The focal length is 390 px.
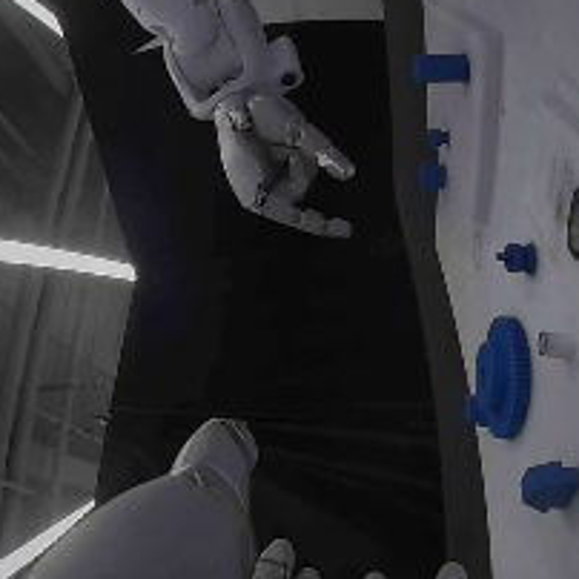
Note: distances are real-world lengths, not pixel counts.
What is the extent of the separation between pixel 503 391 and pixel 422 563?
2.371ft

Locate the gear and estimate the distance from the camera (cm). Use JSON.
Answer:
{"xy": [500, 371], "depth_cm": 21.9}

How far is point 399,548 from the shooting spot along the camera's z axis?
2.653 feet

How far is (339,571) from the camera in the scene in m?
0.79

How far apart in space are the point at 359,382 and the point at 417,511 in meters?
0.35

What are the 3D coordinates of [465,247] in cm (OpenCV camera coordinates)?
(14.5, -3.3, 32.5)

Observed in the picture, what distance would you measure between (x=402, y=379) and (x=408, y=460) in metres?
0.20

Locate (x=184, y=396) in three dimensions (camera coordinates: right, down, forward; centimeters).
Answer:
(-34.1, 27.8, 124.8)

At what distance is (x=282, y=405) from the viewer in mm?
1139

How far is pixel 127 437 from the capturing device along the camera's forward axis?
1.20m

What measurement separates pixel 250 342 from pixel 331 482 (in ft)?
1.59

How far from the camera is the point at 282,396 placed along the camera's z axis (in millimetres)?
1156

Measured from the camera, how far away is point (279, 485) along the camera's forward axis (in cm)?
97.0

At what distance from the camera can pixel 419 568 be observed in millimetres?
769

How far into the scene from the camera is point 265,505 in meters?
0.93
